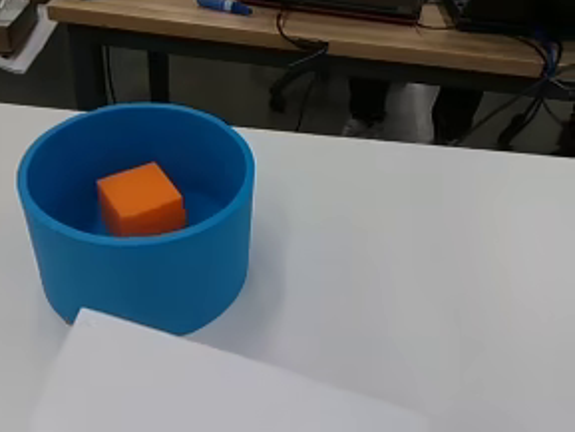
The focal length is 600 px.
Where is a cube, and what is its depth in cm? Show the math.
Position in the image: (142, 198)
Edges: (102, 208), (180, 192)
Apparent size = √((180 - 102)² + (208 - 192)²) = 80 px
Physical size ≈ 6.2 cm
Distance from the camera = focal length × physical size / apparent size = 600 × 6.2 / 80 = 46.5 cm
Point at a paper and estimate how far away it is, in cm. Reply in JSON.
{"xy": [188, 389], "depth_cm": 25.5}
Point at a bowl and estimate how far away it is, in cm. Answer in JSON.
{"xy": [152, 269], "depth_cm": 39.3}
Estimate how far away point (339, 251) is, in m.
0.52
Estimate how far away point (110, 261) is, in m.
0.38
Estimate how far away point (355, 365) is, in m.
0.44
